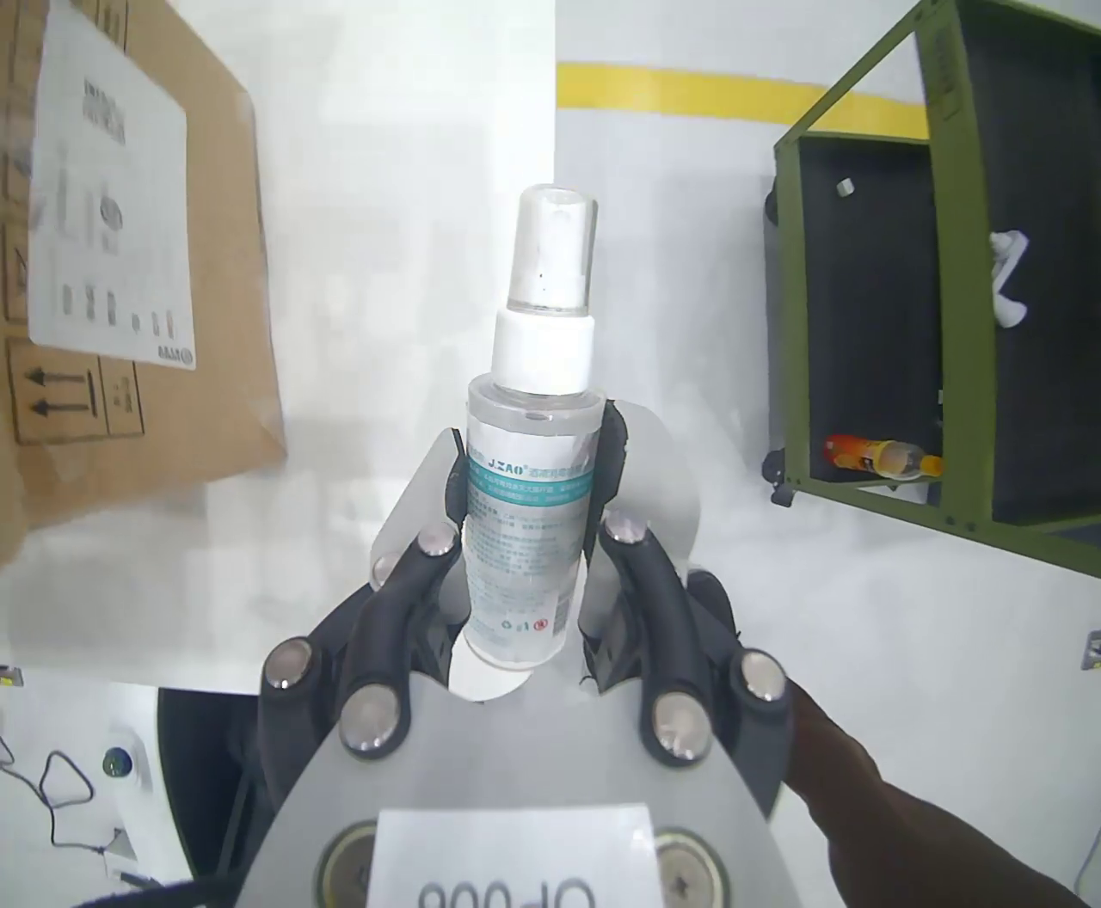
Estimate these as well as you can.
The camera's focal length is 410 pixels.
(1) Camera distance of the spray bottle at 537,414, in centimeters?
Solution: 10.0 cm.
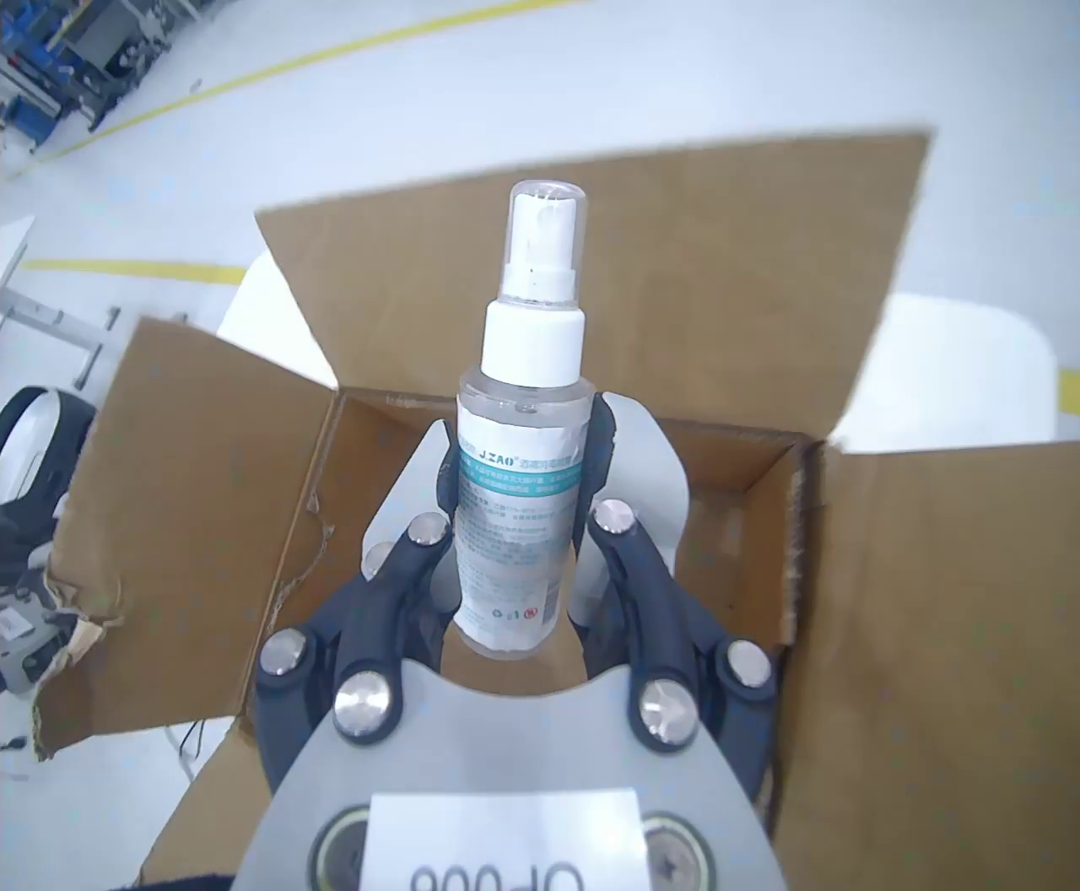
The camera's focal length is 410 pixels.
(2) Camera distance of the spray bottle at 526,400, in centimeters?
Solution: 10.1 cm.
